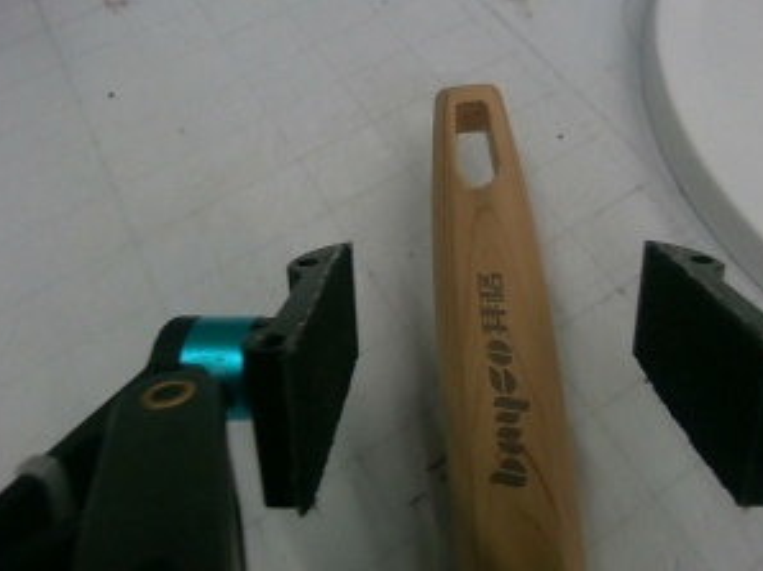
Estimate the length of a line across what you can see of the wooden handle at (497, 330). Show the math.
True size: about 2.2 cm
Edge pixels: (439, 339), (551, 323)
Apparent size = sqrt((551 - 439)^2 + (339 - 323)^2) = 113 px
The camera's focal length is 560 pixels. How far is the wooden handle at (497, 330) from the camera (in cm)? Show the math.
Distance = focal length * true size / apparent size = 560 * 2.2 / 113 = 10.9 cm
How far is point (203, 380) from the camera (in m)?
0.066
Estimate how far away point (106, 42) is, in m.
0.182
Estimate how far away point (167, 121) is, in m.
0.164
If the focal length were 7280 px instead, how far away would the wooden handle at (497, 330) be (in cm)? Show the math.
Distance = focal length * true size / apparent size = 7280 * 2.2 / 113 = 141.7 cm
